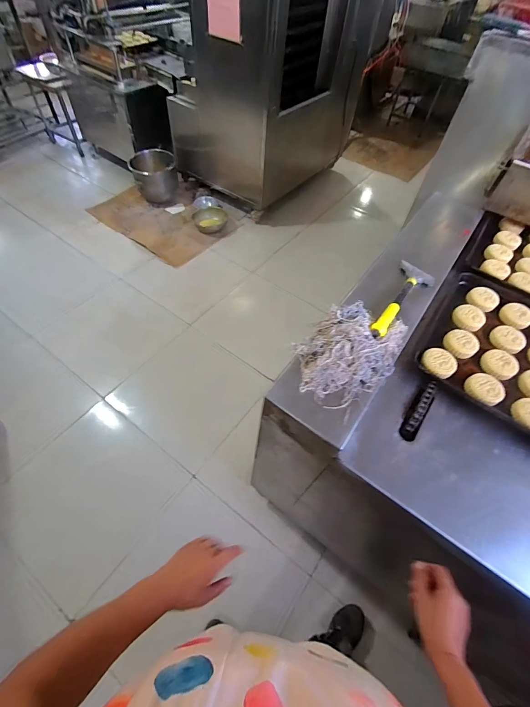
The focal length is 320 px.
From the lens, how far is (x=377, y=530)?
3.908ft

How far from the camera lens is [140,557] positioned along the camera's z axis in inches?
48.22

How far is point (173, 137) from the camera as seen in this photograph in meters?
2.387

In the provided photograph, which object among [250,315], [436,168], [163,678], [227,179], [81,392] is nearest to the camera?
[163,678]

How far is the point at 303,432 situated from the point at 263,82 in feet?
6.546

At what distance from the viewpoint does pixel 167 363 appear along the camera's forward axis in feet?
5.422

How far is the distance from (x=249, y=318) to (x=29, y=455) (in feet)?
4.343

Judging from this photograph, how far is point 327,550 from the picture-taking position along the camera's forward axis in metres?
1.245

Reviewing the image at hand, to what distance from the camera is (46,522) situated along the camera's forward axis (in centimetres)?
140.3

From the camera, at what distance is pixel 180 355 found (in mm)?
1675

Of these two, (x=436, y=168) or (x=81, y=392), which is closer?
(x=436, y=168)

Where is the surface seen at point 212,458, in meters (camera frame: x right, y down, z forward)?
(-0.234, 0.471, 1.424)

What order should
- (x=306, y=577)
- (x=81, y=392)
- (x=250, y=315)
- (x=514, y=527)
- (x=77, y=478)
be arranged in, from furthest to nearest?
(x=250, y=315)
(x=81, y=392)
(x=77, y=478)
(x=306, y=577)
(x=514, y=527)

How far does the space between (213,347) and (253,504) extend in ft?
2.716

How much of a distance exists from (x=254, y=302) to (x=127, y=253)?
88.8 cm

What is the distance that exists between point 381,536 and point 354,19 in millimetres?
2861

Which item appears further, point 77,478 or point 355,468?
point 77,478

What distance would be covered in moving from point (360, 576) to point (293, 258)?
1.788 m

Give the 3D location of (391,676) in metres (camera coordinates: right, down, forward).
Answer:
(0.422, 1.078, 1.059)

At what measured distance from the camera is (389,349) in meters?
0.682

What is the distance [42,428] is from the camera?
1694 millimetres

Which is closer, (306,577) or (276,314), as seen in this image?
(306,577)

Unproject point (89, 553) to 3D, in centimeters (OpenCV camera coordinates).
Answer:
(-77.9, 88.6, 140.9)
